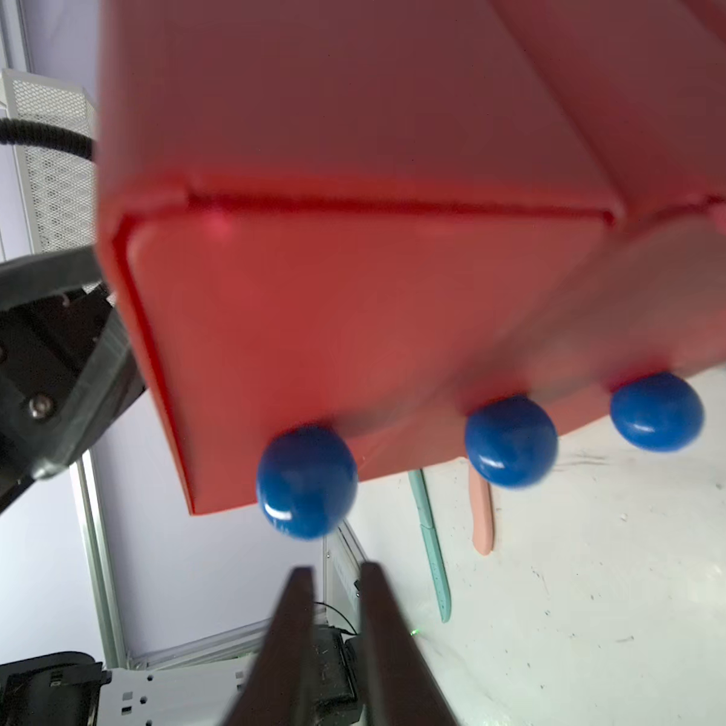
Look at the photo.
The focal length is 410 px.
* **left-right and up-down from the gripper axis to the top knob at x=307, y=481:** left: 7 millimetres / up: 8 millimetres
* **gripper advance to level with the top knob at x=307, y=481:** 24 millimetres
